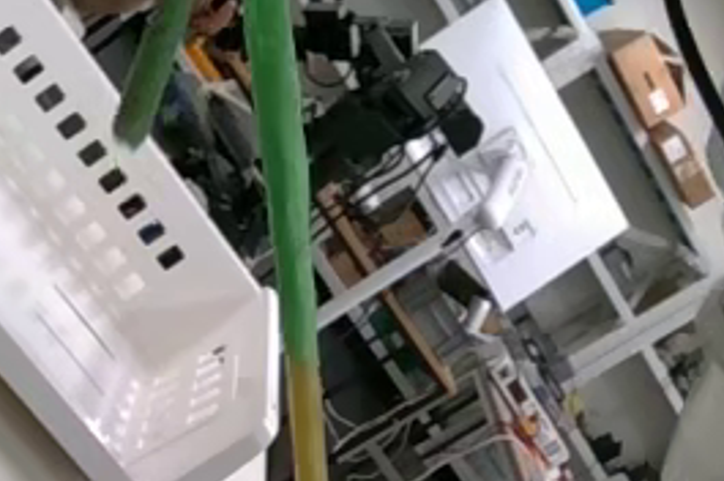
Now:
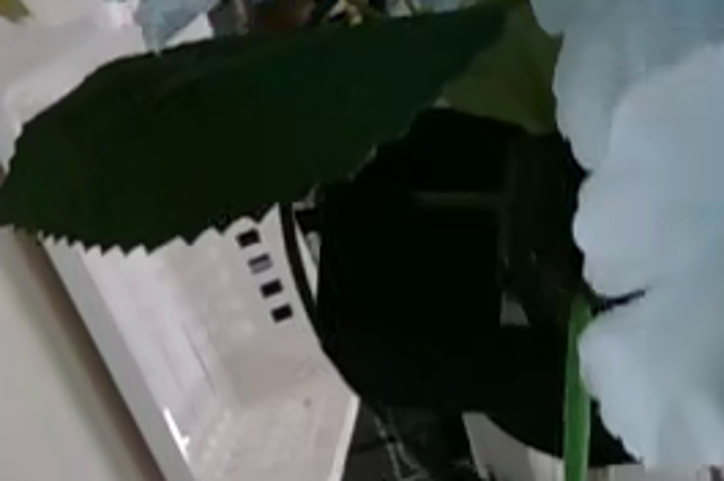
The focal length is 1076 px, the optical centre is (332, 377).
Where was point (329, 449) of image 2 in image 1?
[257, 393]
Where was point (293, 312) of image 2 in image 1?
[184, 251]
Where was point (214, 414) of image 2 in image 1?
[119, 384]
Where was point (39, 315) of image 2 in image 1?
out of view
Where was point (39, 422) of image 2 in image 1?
out of view
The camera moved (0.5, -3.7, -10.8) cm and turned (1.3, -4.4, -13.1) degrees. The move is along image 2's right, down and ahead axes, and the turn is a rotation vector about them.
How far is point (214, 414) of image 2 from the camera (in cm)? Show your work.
Same point in image 1: (119, 384)
Lens distortion: small
Without the rotation = (119, 384) rotated by (-1.3, 4.4, 13.1) degrees = (204, 369)
Shift in y = 369 - 414 = -45 px
Pixels from centre = 369 - 377 = -8 px
Depth = (focal length · move down - pixels from centre · move ahead) / shift = (1076 · (-3.7) - (-8) · (-10.8)) / (-45) = (-3981.2 - 86.4) / (-45) = -4067.6 / (-45) = 90.4 cm
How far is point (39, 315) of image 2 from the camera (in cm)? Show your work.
Same point in image 1: out of view, so can't triangulate
Estimated depth ≈ 70.1 cm
